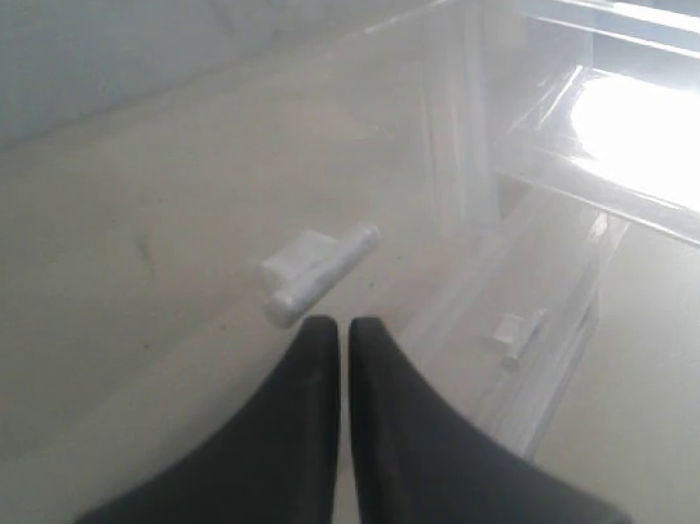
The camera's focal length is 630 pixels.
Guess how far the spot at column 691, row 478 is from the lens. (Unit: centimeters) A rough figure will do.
27 cm
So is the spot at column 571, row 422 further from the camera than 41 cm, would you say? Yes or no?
no
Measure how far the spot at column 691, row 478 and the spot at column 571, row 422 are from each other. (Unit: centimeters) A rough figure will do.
5 cm
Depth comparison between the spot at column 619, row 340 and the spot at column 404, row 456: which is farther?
the spot at column 619, row 340
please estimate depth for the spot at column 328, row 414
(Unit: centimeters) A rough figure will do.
10 cm
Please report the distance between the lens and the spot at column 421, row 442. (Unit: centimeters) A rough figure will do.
7 cm
